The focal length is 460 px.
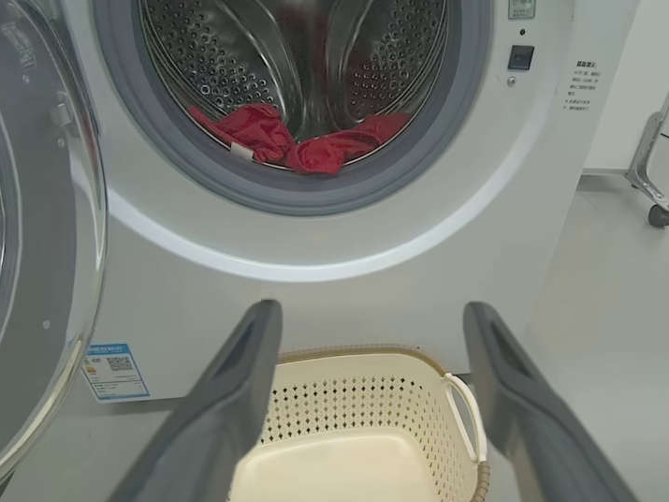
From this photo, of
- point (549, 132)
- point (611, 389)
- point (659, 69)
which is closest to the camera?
point (549, 132)

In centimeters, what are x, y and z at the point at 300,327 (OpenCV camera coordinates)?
(-3.9, 9.3, 55.1)

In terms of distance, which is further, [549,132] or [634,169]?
[634,169]

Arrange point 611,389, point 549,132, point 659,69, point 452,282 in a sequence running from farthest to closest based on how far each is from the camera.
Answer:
point 659,69 > point 611,389 > point 452,282 > point 549,132

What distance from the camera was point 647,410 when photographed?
2.049 feet

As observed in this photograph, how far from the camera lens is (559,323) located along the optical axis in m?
0.780

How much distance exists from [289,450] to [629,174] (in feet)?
3.661

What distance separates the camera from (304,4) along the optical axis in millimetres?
694

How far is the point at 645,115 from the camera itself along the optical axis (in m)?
1.047

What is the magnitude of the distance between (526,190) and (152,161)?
14.64 inches

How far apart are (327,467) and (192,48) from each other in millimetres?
645

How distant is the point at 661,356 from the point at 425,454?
483mm

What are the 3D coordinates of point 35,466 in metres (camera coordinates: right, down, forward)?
(-0.367, 0.265, 0.572)

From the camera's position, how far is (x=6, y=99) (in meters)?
0.300

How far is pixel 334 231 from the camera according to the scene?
0.500 metres

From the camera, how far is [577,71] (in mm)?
396

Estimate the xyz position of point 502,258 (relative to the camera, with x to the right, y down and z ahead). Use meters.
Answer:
(0.198, 0.009, 0.518)

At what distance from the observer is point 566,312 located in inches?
31.74

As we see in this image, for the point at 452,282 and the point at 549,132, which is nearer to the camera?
the point at 549,132

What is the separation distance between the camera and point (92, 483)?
0.553m

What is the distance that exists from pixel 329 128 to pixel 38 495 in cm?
64.7

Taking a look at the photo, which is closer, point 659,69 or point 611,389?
point 611,389

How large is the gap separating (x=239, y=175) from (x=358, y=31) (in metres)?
0.385
